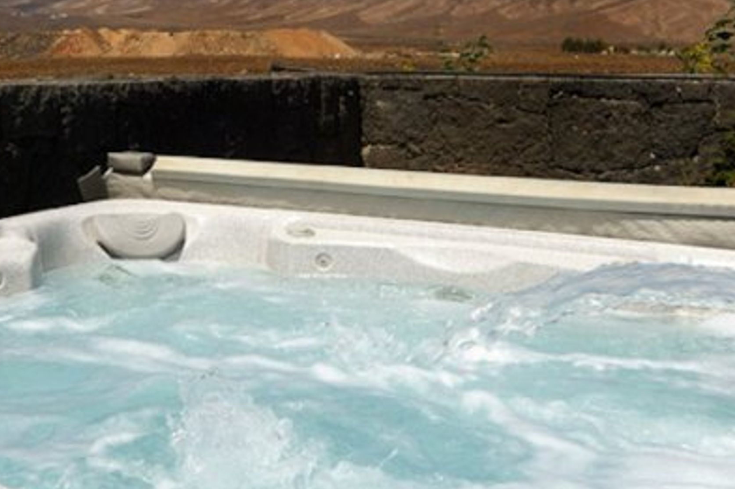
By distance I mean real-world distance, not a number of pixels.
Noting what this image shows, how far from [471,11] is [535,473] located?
74.1 meters

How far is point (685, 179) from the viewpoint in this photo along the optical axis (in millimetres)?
5687

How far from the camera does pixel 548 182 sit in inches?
146

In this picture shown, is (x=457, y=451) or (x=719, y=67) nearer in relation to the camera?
(x=457, y=451)

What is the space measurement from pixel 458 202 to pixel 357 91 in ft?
8.25

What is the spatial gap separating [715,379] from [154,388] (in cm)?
129

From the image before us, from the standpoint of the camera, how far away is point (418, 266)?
354 cm

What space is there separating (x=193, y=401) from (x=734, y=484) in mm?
1057

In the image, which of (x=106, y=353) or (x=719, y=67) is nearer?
(x=106, y=353)

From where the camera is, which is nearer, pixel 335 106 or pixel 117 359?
pixel 117 359

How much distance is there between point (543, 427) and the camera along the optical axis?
2531 mm

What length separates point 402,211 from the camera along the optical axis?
3879 millimetres

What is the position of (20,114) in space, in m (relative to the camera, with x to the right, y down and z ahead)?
(-1.23, -0.46, 4.03)

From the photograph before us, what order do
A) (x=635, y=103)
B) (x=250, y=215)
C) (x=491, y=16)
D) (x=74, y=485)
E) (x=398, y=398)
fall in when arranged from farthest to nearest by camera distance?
(x=491, y=16) > (x=635, y=103) > (x=250, y=215) > (x=398, y=398) > (x=74, y=485)

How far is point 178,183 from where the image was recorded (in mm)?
4006

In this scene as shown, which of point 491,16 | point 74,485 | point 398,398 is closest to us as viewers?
point 74,485

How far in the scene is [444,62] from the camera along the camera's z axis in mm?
7649

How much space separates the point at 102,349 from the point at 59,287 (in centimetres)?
55

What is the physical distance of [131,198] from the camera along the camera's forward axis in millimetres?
4033

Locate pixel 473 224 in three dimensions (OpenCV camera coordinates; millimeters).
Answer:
(327, -68, 3753)

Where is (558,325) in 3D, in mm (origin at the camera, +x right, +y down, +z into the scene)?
(484, 205, 3139)

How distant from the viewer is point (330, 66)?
400 inches

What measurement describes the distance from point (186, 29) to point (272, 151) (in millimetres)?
24528
